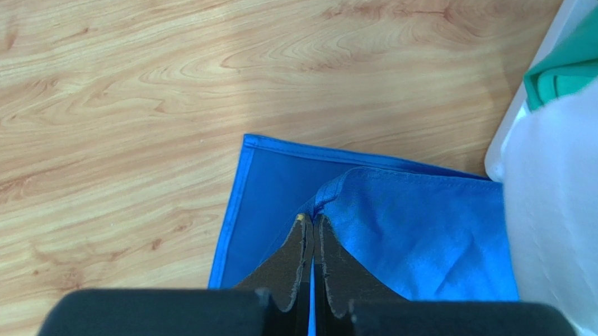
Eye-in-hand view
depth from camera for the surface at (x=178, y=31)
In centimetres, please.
Around 28.1 centimetres.
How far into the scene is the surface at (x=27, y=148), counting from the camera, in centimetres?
Around 28.1 centimetres.
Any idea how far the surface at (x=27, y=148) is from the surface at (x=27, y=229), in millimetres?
Around 60 millimetres.
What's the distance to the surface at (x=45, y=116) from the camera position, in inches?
Around 11.1 inches.
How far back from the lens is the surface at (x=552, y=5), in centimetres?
Around 25.6 centimetres.
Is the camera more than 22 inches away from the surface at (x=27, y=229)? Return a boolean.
False
